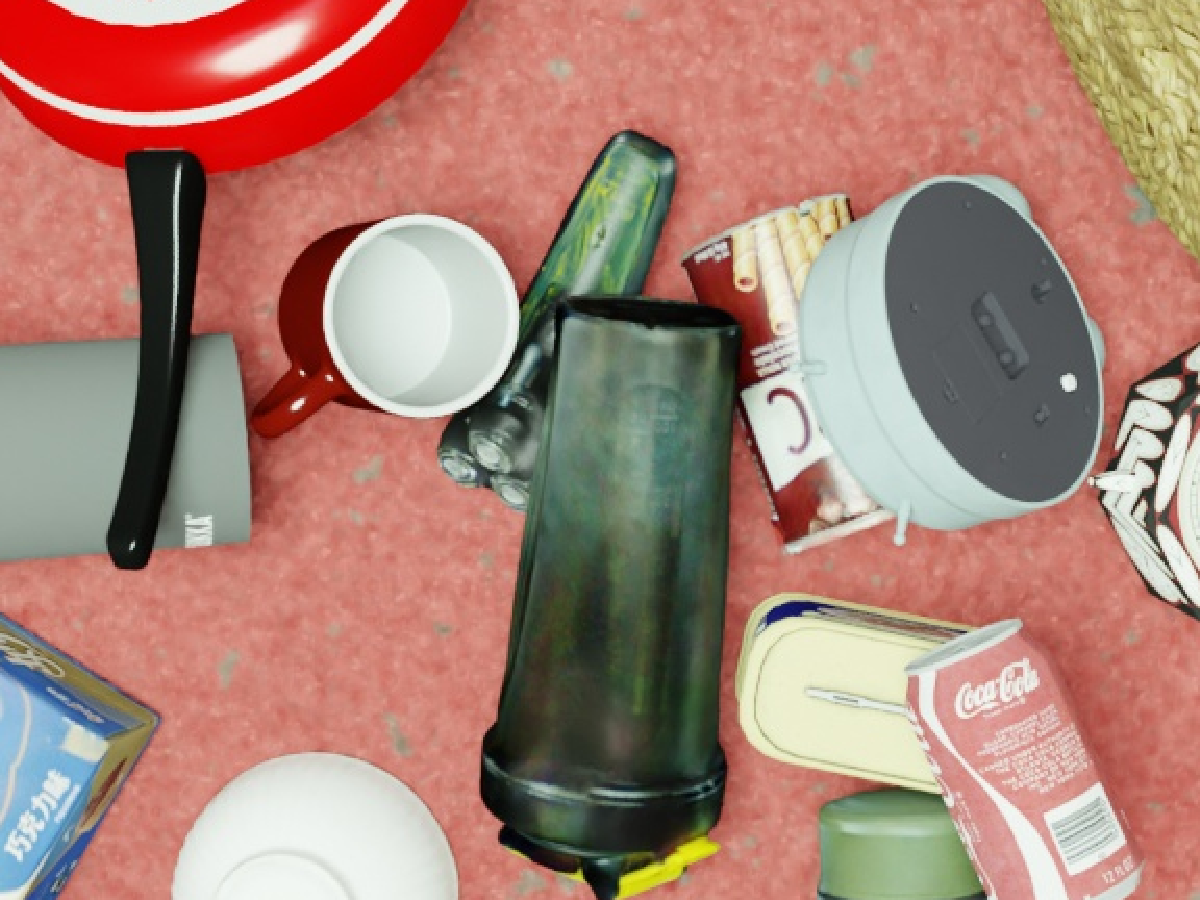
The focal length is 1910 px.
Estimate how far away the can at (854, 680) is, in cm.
72.3
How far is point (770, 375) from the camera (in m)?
0.691
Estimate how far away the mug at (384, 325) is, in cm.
71.9
